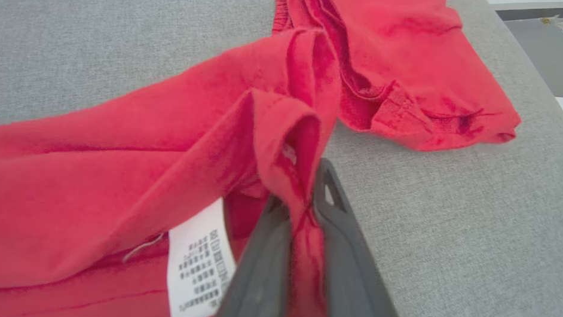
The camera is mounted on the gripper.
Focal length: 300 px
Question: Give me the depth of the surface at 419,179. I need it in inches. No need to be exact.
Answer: 7 in

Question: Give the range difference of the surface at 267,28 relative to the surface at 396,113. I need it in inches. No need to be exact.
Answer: 3 in

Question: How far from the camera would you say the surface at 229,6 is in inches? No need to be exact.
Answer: 9 in

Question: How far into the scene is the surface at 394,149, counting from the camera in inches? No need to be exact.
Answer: 8 in

